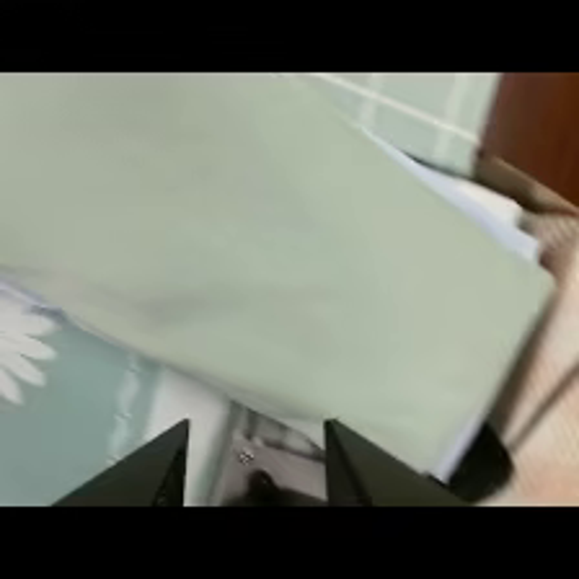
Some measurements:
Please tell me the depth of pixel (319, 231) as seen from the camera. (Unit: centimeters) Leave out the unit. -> 34.4
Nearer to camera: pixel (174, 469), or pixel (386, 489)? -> pixel (386, 489)
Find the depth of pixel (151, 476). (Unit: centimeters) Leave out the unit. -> 14.8
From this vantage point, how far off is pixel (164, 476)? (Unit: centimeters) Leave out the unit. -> 15.5
